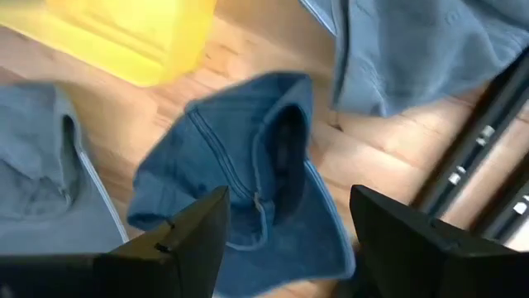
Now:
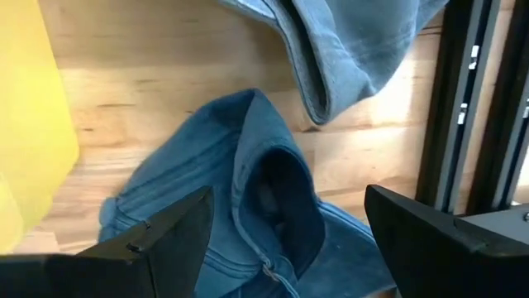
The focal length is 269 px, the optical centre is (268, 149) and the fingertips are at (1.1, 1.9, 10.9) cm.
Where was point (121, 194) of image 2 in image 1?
[201, 100]
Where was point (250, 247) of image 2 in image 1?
[255, 176]
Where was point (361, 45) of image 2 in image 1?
[392, 82]
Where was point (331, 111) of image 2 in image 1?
[340, 104]
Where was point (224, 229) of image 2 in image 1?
[244, 152]
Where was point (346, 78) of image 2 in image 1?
[363, 91]
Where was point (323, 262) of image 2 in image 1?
[295, 222]
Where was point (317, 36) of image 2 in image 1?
[353, 56]
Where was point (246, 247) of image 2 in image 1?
[252, 174]
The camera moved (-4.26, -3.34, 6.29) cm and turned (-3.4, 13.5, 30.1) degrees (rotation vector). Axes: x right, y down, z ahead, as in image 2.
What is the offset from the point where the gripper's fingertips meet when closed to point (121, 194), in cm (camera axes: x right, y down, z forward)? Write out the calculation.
Same point in image 1: (201, 100)
Lens distortion: small
With the camera's turn undone = (201, 100) rotated by (3.4, -13.5, -30.1) degrees = (108, 141)
Disparity in y = 141 − 194 = -53 px
Pixels from centre = 141 − 149 = -8 px
Depth = (focal length × move down − pixels from centre × move ahead) / disparity = (269 × (-3.34) − (-8) × 6.29) / (-53) = (-898.46 − (-50.32)) / (-53) = -848.14 / (-53) = 16.0 cm
Right of the camera ≈ -8.9 cm
Down from the camera ≈ 2.7 cm
Offset = (right, down, depth) − fingertips = (-8.9, 2.7, 16.0) − (1.1, 1.9, 10.9) = (-10.0, 0.8, 5.1) cm
Between the fingers? no
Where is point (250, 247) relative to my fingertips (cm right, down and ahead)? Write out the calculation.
Same point in image 1: (255, 176)
Lens distortion: small
With the camera's turn undone = (255, 176) rotated by (3.4, -13.5, -30.1) degrees = (205, 181)
Disparity in y = 181 − 247 = -66 px
Pixels from centre = 181 − 149 = 32 px
Depth = (focal length × move down − pixels from centre × move ahead) / disparity = (269 × (-3.34) − 32 × 6.29) / (-66) = (-898.46 − 201.28) / (-66) = -1099.74 / (-66) = 16.7 cm
Right of the camera = (x − centre x) × depth / focal length = (250 − 268) × 16.7 / 269 = -1.1 cm
Down from the camera = (y − centre y) × depth / focal length = (247 − 149) × 16.7 / 269 = 6.1 cm
Offset = (right, down, depth) − fingertips = (-1.1, 6.1, 16.7) − (1.1, 1.9, 10.9) = (-2.2, 4.2, 5.8) cm
Between the fingers? no
